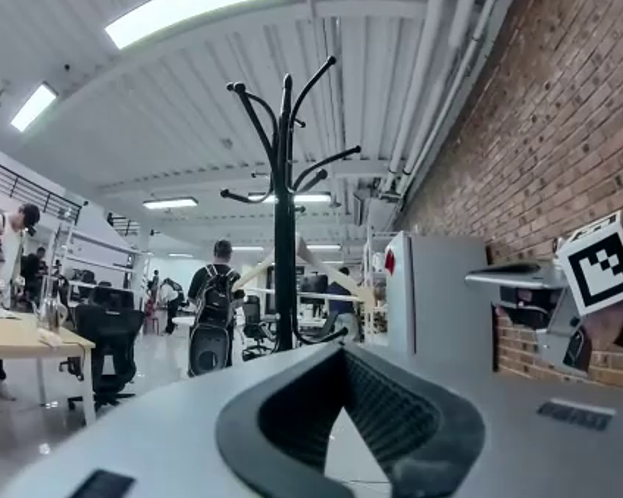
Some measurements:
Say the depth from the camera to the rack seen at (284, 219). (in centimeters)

I'd estimate 48.0 cm.

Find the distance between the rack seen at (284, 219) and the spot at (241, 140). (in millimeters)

I'd say 2529 mm.

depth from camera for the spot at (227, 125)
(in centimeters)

It's 226.1 cm away.

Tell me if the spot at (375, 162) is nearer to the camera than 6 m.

Yes

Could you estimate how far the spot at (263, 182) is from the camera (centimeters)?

318.0 cm or so.

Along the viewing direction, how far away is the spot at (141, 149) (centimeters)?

Roughly 255.8 cm.

